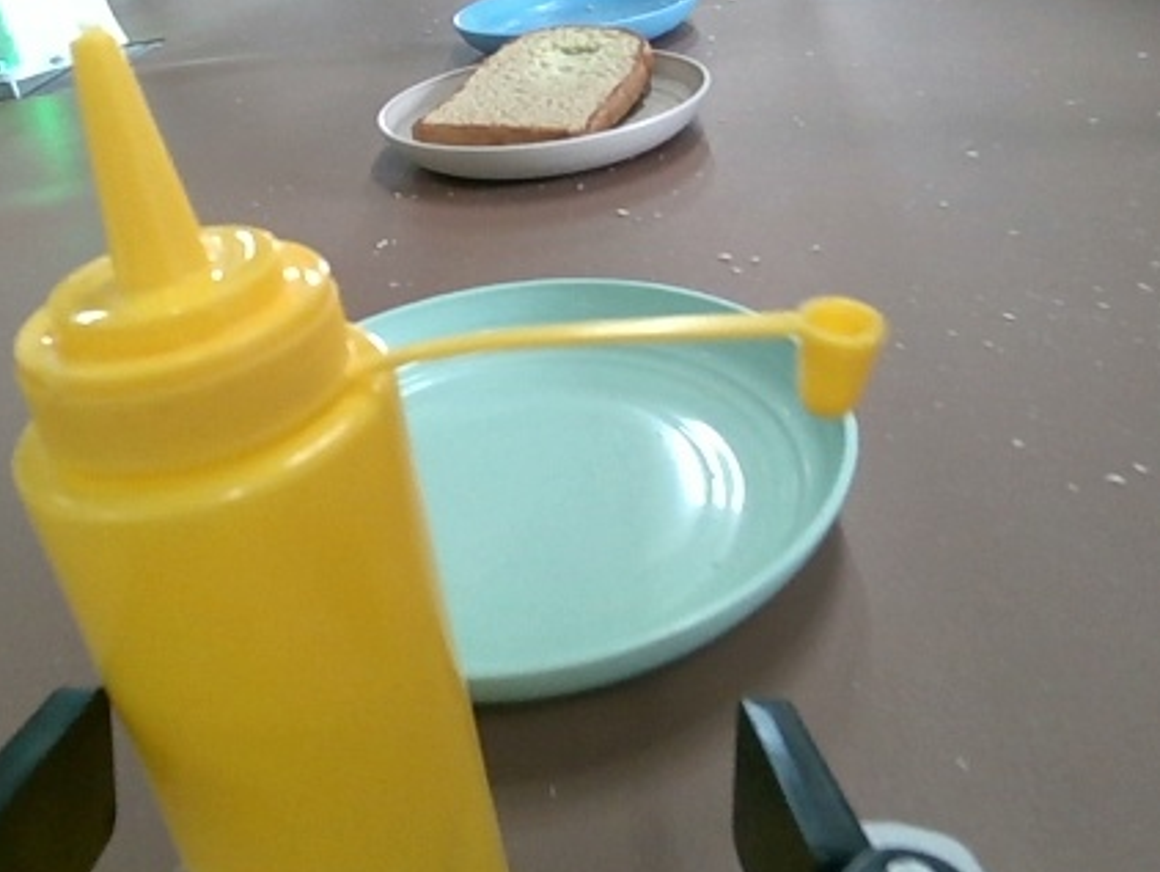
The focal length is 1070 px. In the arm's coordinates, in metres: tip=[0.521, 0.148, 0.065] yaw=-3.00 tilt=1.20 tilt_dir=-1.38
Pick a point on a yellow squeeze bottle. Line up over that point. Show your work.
Yellow squeeze bottle: at (213, 463)
Going straight down, the gripper lands at: (434, 719)
Gap right in the image ≈ -0.011 m
Gap up in the image ≈ -0.025 m (measured in the arm's xy plane; from this camera angle, the point appears above the landing spot)
Image right, in the arm's axes = (cos(yaw), sin(yaw)) = (cos(-3.00), sin(-3.00)) = (-0.990, -0.141)
Image up, in the arm's axes = (-sin(yaw), cos(yaw)) = (0.141, -0.990)
Move = gap right * image right + gap up * image up = -0.011 * (-0.990, -0.141) + (-0.025) * (0.141, -0.990) = (0.007, 0.026) m
New position = tip + move = (0.521, 0.148) + (0.007, 0.026) = (0.528, 0.174) m
Distance to move = sqrt(0.007^2 + 0.026^2) = 0.027 m
Lined up before moving (within 0.02 m)? 0.027 >= 0.02, so no
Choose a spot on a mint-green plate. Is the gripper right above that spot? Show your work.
Mint-green plate: at (622, 493)
Going straight down, the gripper lands at: (434, 719)
Gap right in the image ≈ 0.038 m
Gap up in the image ≈ 0.140 m
Image right, in the arm's axes = (cos(yaw), sin(yaw)) = (cos(-3.00), sin(-3.00)) = (-0.990, -0.141)
Image up, in the arm's axes = (-sin(yaw), cos(yaw)) = (0.141, -0.990)
Move = gap right * image right + gap up * image up = 0.038 * (-0.990, -0.141) + 0.140 * (0.141, -0.990) = (-0.018, -0.144) m
New position = tip + move = (0.521, 0.148) + (-0.018, -0.144) = (0.503, 0.004) m
Distance to move = sqrt((-0.018)^2 + (-0.144)^2) = 0.145 m
Lined up (within 0.02 m)? 0.145 >= 0.02, so no
